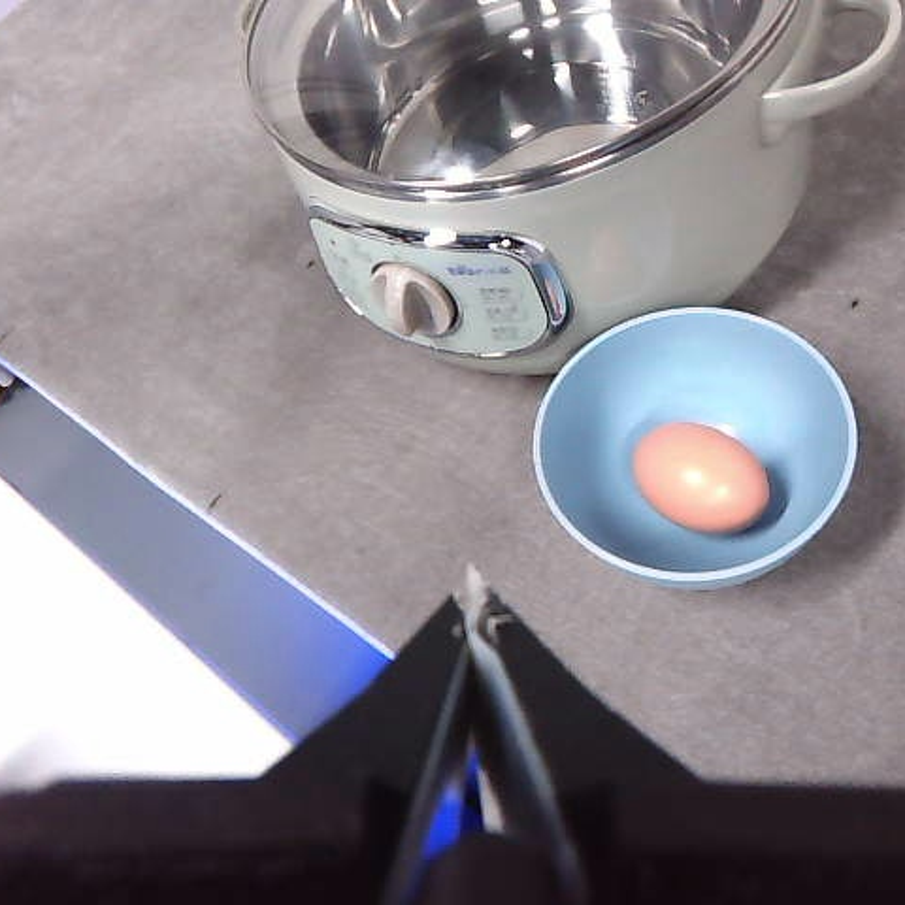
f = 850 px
Operator: what depth is the lid at
(A) 452 millimeters
(B) 2871 millimeters
(C) 838 millimeters
(D) 1551 millimeters
Robot: A
Operator: From this photo, how wide is the egg?
(A) 27 millimeters
(B) 13 millimeters
(C) 116 millimeters
(D) 55 millimeters
Robot: D
